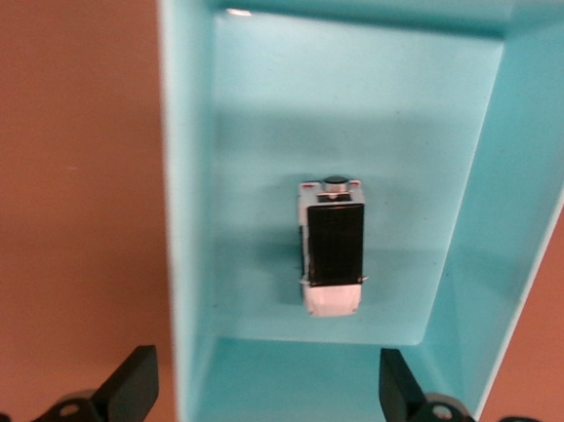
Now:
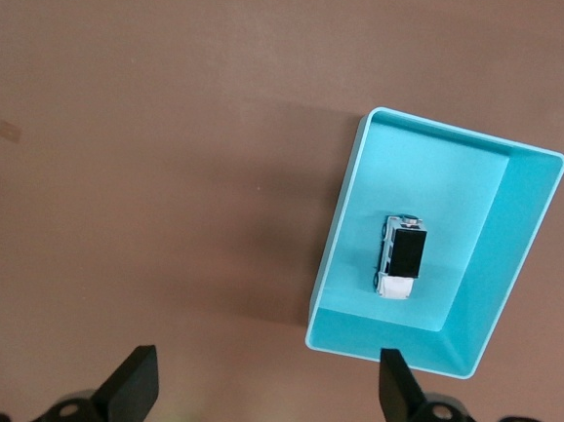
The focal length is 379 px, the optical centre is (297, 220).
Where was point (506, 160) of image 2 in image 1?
[499, 48]
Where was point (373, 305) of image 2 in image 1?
[308, 323]
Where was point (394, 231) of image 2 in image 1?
[306, 211]
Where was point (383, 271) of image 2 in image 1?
[306, 278]
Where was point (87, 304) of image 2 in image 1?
out of view
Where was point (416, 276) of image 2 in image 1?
[359, 280]
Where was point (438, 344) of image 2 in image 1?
[418, 367]
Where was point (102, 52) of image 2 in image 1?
out of view
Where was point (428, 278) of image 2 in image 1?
[389, 270]
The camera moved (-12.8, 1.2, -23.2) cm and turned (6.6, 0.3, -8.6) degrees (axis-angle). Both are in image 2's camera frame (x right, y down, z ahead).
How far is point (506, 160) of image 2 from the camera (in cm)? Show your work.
Match in image 1: (499, 48)
Lens distortion: small
With the camera's turn undone = (499, 48) rotated by (-6.6, -0.3, 8.6) degrees = (508, 129)
Parallax in y = 129 - 160 = -31 px
Pixels from centre = 129 - 220 = -91 px
Depth = (focal length * move down - pixels from centre * move ahead) / parallax = (379 * 1.2 - (-91) * (-23.2)) / (-31) = (454.8 - 2111.2) / (-31) = -1656.4 / (-31) = 53.4 cm
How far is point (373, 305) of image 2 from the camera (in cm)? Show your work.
Match in image 1: (308, 323)
Lens distortion: small
With the camera's turn undone = (308, 323) rotated by (-6.6, -0.3, 8.6) degrees = (287, 372)
Parallax in x = 287 - 373 = -86 px
Pixels from centre = 287 - 297 = -10 px
Depth = (focal length * move right - pixels from centre * move ahead) / parallax = (379 * (-12.8) - (-10) * (-23.2)) / (-86) = (-4851.2 - 232) / (-86) = -5083.2 / (-86) = 59.1 cm
